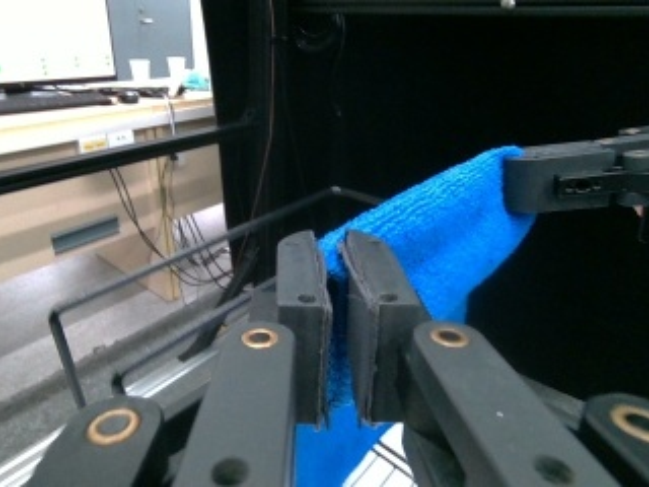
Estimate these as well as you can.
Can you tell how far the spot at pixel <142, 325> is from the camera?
About 1.52 m.

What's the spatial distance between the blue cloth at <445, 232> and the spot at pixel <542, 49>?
About 0.98 m.

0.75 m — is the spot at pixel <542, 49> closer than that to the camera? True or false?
False.

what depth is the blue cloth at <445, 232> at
About 0.17 m.

